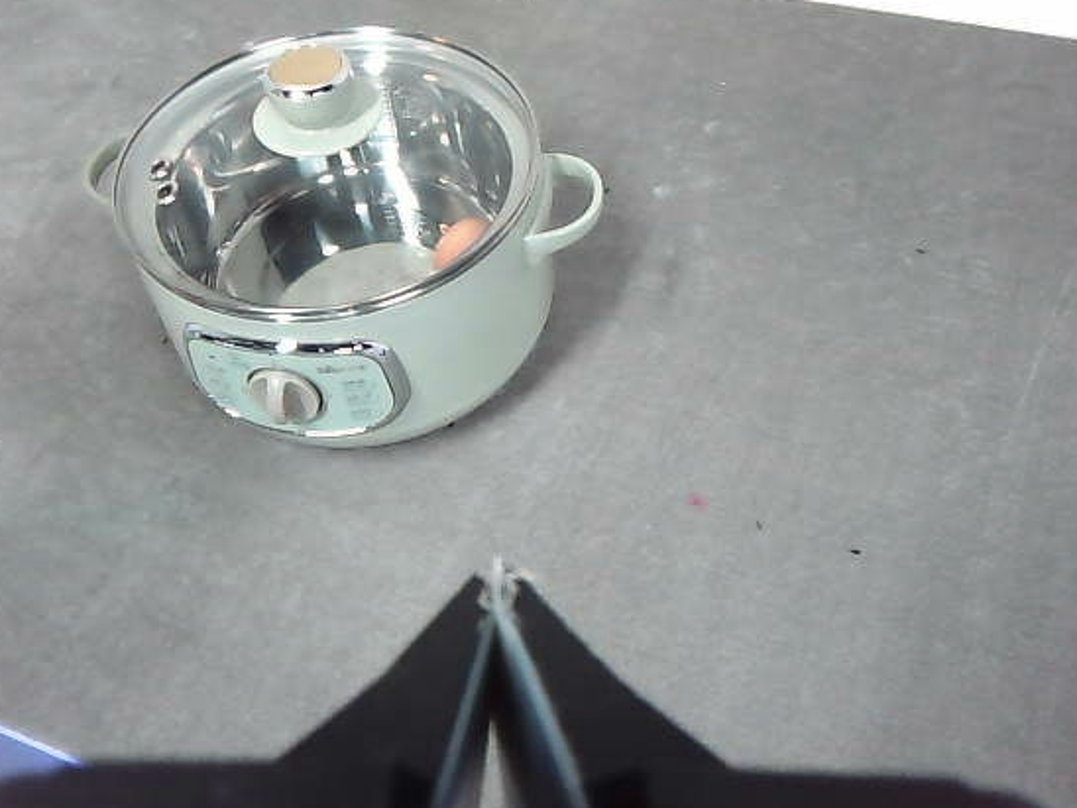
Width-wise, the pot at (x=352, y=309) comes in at 25.2 centimetres.
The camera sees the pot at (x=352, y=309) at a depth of 44.0 centimetres.
